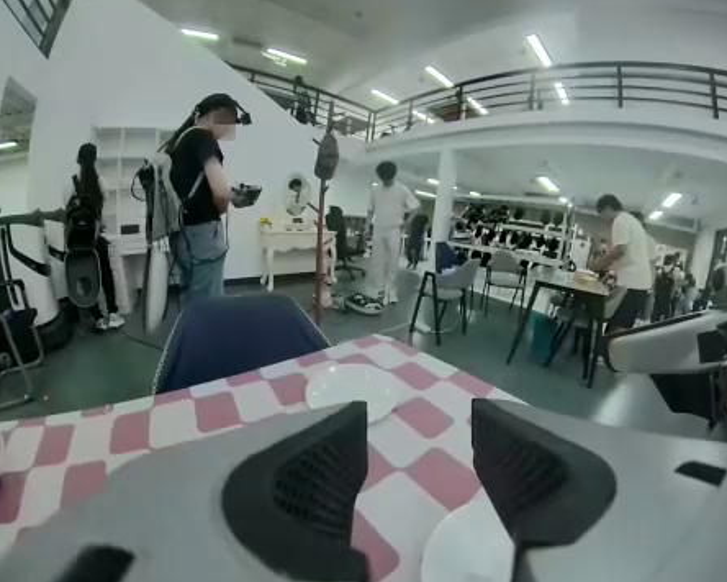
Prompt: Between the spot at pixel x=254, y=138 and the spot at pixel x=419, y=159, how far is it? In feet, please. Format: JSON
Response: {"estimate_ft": 10.3}

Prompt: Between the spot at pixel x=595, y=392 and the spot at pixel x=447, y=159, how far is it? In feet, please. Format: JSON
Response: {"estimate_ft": 12.8}

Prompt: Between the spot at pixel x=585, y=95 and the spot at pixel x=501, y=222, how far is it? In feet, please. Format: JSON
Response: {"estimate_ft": 7.7}

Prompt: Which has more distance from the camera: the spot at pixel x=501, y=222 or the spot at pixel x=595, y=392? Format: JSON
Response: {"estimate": "spot at pixel x=501, y=222"}

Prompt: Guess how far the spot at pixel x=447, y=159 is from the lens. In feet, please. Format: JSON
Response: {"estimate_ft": 12.1}

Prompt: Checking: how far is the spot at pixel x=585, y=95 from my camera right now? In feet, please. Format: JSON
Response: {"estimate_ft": 6.5}

